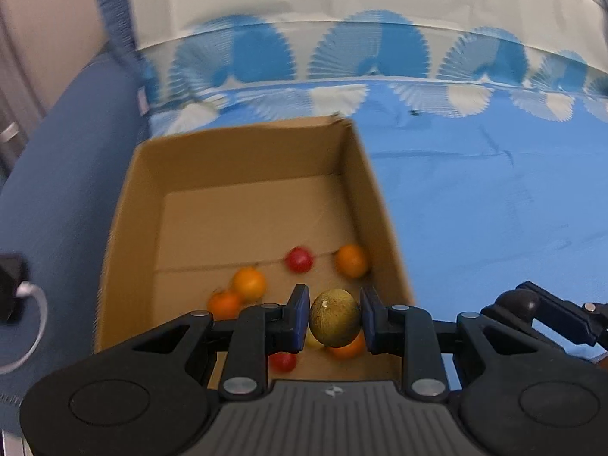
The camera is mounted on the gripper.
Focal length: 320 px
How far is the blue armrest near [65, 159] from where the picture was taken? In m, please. It's roughly 0.32 meters from the lens.
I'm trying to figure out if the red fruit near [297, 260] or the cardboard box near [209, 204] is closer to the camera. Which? It's the red fruit.
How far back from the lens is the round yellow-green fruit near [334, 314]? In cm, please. Estimated at 13 centimeters.
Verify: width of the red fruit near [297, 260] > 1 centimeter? yes
